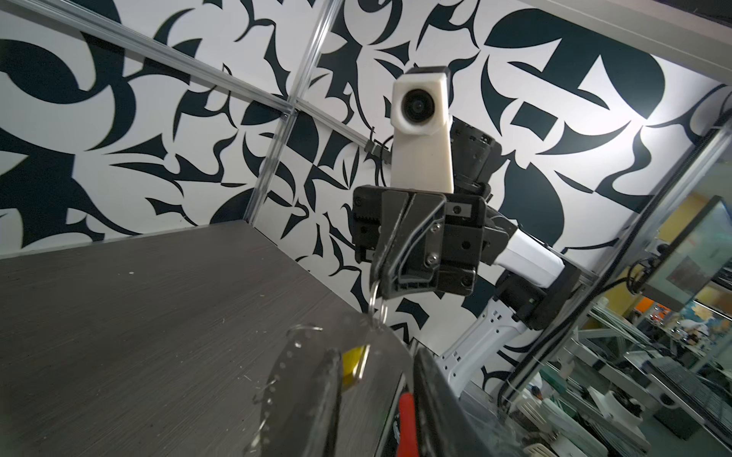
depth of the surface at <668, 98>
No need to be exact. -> ~0.59 metres
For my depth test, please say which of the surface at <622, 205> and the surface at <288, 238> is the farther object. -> the surface at <288, 238>
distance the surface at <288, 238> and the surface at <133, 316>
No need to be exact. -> ~0.52 metres
